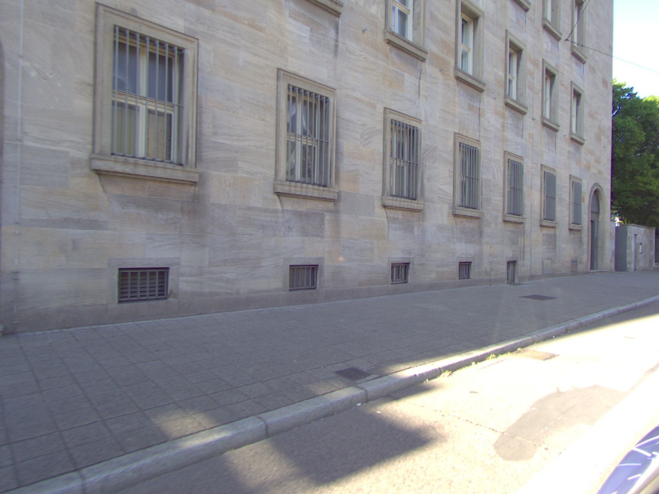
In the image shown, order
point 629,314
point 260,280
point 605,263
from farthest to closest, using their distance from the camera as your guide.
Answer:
point 605,263 > point 629,314 > point 260,280

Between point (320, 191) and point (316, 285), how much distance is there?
2.00 m

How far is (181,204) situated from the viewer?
7.00m

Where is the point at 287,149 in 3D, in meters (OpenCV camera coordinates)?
(-0.87, -1.92, 8.48)

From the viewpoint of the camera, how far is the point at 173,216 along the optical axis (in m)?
6.91

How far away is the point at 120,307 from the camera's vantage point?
6.36 metres

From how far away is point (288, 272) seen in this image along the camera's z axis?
858 centimetres

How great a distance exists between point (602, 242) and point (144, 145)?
24.6m

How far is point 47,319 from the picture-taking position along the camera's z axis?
566cm

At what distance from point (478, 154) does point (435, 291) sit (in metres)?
4.89

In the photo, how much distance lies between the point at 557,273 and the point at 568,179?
4237 millimetres

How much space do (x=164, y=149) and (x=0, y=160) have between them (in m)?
2.39

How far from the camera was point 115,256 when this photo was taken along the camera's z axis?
629 centimetres

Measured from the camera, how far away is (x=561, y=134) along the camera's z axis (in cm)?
1888

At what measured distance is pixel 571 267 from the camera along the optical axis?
1986 cm

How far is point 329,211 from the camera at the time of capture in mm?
9356

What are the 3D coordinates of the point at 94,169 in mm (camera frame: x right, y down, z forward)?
(-3515, -1117, 6080)

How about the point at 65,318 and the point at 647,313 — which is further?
the point at 647,313

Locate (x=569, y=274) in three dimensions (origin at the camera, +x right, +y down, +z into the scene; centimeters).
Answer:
(1083, 118, 1950)

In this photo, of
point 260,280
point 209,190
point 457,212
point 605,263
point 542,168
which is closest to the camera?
point 209,190

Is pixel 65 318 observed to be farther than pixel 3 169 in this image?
Yes

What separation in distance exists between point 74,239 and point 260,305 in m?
3.44

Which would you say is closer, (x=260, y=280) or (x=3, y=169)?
(x=3, y=169)
